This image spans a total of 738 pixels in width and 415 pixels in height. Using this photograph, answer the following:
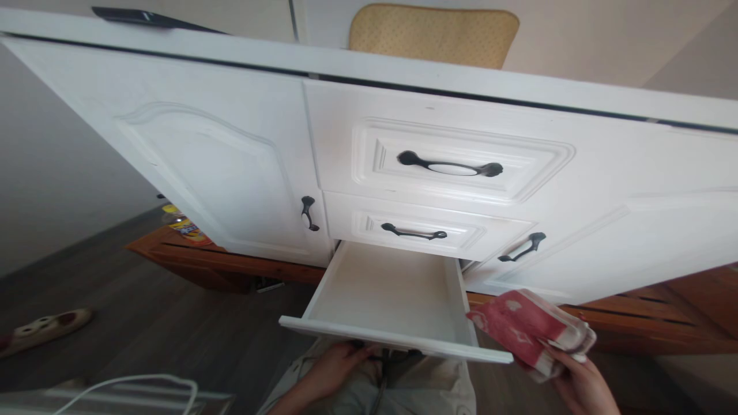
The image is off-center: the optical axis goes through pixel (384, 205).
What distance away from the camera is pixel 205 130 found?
0.911 feet

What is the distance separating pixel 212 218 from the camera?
471 mm

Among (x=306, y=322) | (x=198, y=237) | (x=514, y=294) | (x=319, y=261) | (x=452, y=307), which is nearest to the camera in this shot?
(x=306, y=322)

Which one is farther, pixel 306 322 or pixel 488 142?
pixel 306 322

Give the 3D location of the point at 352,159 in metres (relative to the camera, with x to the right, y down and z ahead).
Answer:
(-0.047, -0.088, 0.261)

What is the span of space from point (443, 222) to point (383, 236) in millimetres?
146

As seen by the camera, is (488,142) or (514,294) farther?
(514,294)

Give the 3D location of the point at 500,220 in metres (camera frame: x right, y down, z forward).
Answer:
(0.215, 0.039, 0.331)

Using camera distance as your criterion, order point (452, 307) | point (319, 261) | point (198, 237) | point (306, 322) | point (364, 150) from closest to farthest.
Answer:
point (364, 150) → point (306, 322) → point (452, 307) → point (319, 261) → point (198, 237)

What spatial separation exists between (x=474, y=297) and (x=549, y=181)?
63.4 cm

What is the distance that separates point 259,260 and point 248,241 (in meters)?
0.18

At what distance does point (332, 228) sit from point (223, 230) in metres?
0.37

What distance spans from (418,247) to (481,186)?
0.26 metres

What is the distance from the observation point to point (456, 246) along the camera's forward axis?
42.0 cm

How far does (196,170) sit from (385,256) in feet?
1.85

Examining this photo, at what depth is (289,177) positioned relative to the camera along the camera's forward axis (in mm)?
327

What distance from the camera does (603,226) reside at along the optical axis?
0.32 metres

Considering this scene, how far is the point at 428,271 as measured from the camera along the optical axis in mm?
587

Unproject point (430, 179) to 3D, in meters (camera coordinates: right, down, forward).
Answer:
(0.068, -0.049, 0.265)

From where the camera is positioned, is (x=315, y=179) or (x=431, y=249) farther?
(x=431, y=249)

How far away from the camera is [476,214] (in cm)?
32.5

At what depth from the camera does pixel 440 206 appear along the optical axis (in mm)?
318

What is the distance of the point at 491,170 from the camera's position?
228mm
